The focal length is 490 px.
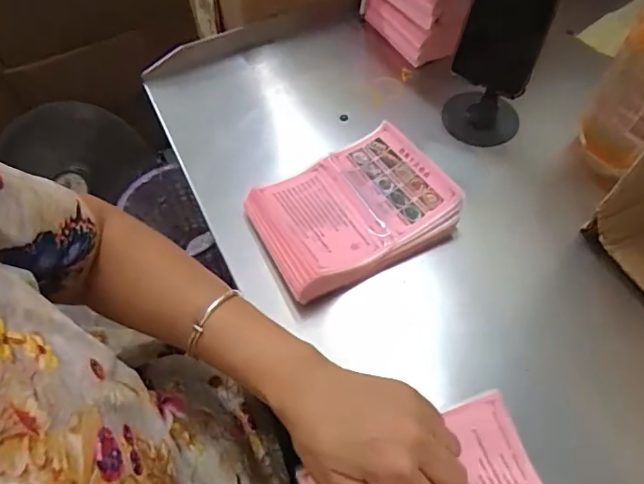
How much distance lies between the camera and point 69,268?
1.132 feet

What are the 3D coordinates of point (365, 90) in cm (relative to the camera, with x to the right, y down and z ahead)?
(5.5, -18.9, 61.1)

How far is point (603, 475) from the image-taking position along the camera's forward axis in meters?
0.448

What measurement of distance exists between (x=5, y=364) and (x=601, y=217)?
1.504 feet

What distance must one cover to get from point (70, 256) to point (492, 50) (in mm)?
499

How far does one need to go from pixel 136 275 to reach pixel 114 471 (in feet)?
0.487

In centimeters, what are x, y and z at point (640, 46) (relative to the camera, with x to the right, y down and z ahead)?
(27.1, -16.6, 41.4)

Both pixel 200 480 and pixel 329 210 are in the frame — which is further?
pixel 329 210

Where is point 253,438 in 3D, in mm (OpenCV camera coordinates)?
(-67, 191, 475)

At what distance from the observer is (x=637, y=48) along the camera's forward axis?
0.419 metres

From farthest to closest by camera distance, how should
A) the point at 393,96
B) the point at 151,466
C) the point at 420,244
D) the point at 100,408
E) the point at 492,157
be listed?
the point at 393,96 > the point at 492,157 > the point at 420,244 > the point at 151,466 > the point at 100,408

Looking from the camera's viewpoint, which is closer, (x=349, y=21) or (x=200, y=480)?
(x=200, y=480)

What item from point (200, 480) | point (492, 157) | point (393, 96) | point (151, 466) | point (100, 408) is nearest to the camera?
point (100, 408)

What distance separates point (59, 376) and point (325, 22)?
52.1 centimetres

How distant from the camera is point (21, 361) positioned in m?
0.230

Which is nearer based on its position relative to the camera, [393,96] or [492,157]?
[492,157]

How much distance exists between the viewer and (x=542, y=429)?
1.549ft

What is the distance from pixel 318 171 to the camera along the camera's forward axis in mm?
487

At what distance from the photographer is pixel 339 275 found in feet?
1.370

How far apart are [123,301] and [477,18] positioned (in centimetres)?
47.7

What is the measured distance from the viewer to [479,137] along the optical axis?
54.4cm

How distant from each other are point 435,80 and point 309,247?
0.298 metres

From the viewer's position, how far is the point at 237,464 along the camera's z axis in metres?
0.399
